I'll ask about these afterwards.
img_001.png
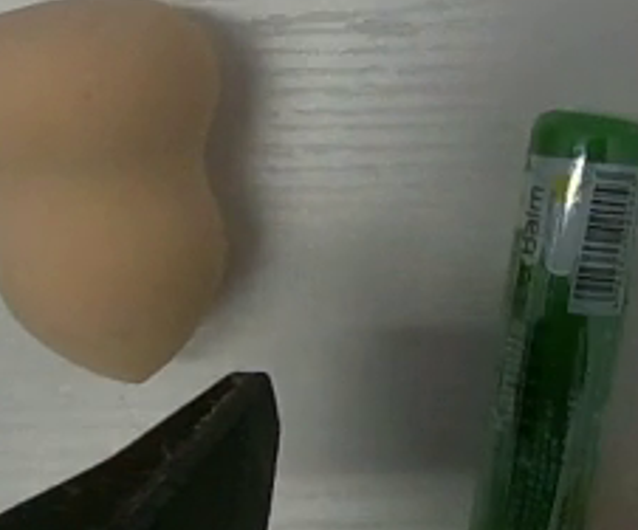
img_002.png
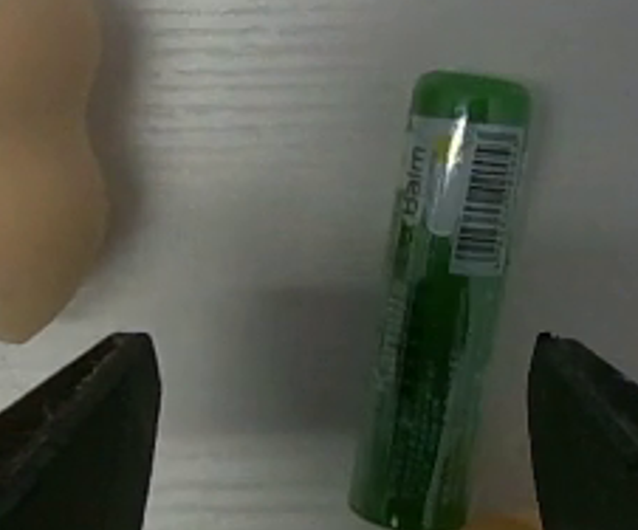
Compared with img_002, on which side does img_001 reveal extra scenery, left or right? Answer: left
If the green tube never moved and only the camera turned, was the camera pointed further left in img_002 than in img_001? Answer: no
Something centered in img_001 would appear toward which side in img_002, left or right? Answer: left
